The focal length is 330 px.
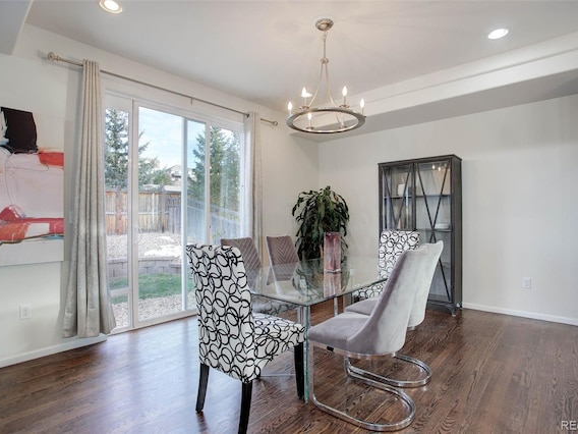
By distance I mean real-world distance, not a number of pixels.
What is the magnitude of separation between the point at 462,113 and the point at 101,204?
4.23 meters

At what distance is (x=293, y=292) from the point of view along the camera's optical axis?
2125 millimetres

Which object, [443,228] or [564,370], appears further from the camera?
[443,228]

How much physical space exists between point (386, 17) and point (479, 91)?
4.78ft

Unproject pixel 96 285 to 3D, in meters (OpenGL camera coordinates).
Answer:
(-1.74, -0.62, -3.03)

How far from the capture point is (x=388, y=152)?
15.9 ft

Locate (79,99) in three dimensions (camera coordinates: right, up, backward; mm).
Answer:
(-1942, 1095, -3127)

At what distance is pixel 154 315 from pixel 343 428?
2.64m

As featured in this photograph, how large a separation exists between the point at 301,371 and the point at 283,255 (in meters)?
1.54

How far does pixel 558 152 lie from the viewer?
3504 mm

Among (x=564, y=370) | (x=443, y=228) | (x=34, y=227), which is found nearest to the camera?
(x=564, y=370)

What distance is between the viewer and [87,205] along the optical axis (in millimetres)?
3015

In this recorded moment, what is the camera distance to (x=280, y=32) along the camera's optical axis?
2.87 meters

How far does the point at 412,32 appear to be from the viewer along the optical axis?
2.83 m

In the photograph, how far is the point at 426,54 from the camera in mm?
3232

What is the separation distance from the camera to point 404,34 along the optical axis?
286 centimetres

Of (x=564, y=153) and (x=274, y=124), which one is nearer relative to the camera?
(x=564, y=153)

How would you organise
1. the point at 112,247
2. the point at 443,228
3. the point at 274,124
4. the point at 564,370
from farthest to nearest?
the point at 274,124, the point at 443,228, the point at 112,247, the point at 564,370

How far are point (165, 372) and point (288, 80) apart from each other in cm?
325

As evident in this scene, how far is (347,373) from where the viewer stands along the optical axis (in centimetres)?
246

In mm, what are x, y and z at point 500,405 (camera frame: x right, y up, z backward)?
(1304, -1164, -1973)

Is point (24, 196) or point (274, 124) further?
point (274, 124)

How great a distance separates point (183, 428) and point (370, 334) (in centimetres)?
118
